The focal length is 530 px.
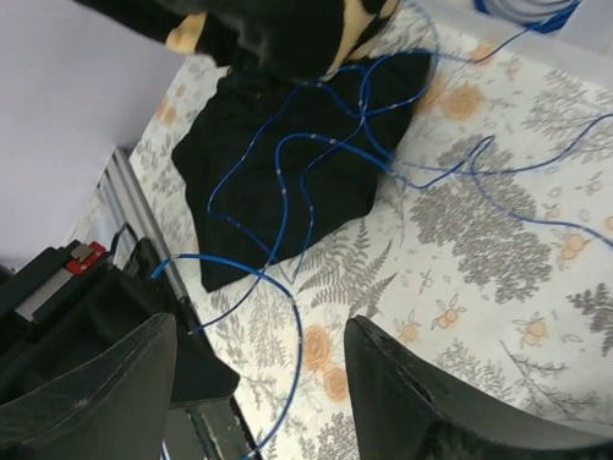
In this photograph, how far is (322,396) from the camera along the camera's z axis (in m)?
0.459

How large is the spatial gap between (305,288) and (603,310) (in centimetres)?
24.7

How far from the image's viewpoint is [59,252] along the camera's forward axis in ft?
0.730

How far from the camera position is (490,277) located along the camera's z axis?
384mm

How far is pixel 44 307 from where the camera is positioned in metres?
0.204

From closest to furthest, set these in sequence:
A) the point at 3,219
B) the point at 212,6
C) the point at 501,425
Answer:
the point at 501,425 → the point at 212,6 → the point at 3,219

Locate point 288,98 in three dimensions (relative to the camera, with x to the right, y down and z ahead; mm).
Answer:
(-18, -121, 497)

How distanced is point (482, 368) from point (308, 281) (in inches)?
7.08

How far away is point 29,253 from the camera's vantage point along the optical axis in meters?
0.889

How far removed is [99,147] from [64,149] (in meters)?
0.054

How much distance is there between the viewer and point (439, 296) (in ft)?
1.334

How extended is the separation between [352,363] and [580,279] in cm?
26.2

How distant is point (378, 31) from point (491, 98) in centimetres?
13.9

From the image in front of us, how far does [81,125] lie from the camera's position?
0.789m

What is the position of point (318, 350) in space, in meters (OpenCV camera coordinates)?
(0.010, 0.109, 0.473)

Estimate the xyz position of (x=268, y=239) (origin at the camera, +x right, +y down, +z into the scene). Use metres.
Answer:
(-0.038, 0.009, 0.518)

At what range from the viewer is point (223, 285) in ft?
1.858

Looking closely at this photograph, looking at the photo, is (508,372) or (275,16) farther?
(275,16)

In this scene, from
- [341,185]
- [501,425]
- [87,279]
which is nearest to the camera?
[501,425]

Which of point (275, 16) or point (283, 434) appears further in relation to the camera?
point (283, 434)

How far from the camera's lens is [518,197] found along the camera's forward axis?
383 mm

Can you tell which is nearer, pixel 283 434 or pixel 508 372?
pixel 508 372

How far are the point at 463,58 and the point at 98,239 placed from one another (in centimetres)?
61.2
